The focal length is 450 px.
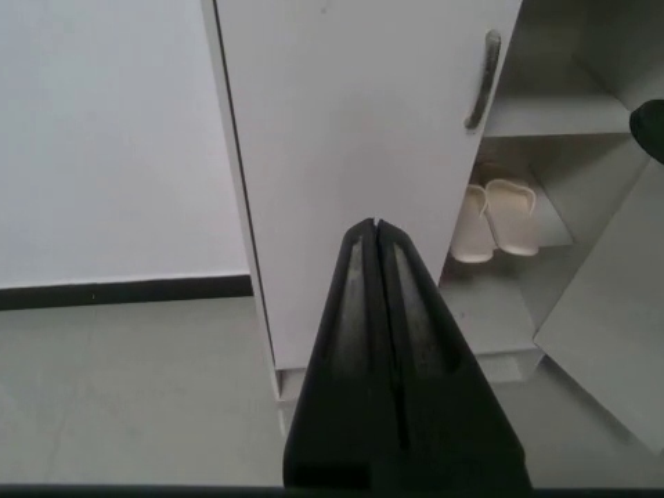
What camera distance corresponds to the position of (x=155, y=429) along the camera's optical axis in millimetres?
834

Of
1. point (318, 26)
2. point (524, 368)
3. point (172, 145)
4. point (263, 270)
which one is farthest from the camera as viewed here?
point (524, 368)

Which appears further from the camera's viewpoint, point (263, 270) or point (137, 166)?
point (137, 166)

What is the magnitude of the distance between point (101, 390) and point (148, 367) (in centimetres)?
9.3

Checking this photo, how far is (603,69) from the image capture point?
608 millimetres

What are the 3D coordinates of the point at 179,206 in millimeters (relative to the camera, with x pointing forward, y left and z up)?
(821, 274, 76)

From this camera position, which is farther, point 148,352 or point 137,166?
point 148,352

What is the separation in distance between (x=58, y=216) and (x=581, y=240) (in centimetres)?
87.3

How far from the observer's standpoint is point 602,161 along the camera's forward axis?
2.034 ft

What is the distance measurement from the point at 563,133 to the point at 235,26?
1.294ft

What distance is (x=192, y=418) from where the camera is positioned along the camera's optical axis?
33.49 inches

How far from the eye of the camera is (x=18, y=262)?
889mm

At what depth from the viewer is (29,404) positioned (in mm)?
859

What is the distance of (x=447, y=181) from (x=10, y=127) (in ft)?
2.119

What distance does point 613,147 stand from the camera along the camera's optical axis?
59.6cm

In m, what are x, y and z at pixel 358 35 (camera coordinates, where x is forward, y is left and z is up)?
(0.355, -0.021, 0.167)

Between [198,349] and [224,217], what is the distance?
0.289m

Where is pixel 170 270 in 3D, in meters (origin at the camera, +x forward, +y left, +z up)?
(0.946, 0.333, -0.044)

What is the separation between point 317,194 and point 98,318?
72.6cm

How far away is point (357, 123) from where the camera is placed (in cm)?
41.4

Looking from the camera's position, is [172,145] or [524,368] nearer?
[172,145]

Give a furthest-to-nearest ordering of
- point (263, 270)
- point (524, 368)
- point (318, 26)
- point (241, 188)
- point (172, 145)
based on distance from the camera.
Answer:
point (524, 368) > point (172, 145) > point (263, 270) > point (241, 188) > point (318, 26)

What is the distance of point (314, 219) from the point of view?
49.8 centimetres
